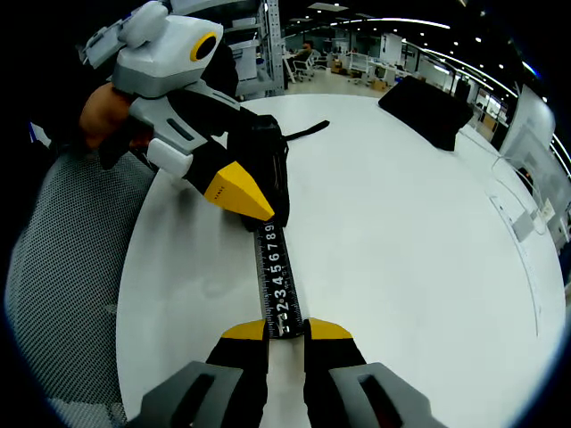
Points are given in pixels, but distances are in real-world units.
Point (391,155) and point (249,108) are 33.3 centimeters apart.
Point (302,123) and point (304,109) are 8.1 centimeters apart.
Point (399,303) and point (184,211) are 23.8 centimeters apart.
